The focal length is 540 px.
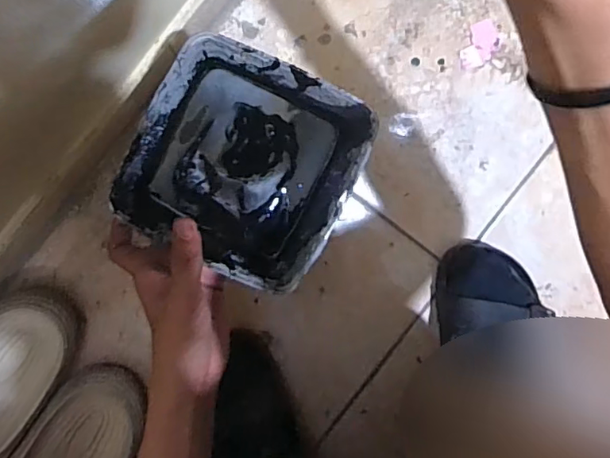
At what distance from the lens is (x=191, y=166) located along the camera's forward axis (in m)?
0.461

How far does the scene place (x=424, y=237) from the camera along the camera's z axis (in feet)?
2.055

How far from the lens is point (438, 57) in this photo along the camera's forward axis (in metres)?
0.591

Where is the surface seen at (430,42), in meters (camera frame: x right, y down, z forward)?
(0.135, -0.203, 0.588)

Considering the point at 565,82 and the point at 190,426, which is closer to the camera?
the point at 565,82

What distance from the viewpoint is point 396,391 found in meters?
0.627

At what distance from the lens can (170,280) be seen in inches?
15.70

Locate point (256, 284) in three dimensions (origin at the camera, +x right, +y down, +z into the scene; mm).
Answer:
(-37, 39, 408)

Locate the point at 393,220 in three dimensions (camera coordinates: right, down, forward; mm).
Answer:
(93, -13, 620)

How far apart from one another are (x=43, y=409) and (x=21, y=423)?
0.90 inches

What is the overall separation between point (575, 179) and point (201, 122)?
271 millimetres

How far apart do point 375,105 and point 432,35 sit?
98 mm

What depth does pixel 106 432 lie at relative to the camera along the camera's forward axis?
1.979 ft

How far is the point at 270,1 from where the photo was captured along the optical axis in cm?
55.6

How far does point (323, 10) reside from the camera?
0.564 metres

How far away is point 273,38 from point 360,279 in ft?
0.912

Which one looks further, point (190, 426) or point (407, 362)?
point (407, 362)

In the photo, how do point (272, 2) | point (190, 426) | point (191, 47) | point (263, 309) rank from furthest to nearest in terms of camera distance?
point (263, 309) → point (272, 2) → point (190, 426) → point (191, 47)

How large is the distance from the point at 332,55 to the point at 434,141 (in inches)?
5.70

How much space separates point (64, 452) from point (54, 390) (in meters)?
0.071

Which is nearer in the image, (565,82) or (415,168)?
(565,82)

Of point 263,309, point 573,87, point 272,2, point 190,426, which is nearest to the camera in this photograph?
point 573,87

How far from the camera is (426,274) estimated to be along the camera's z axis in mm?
633
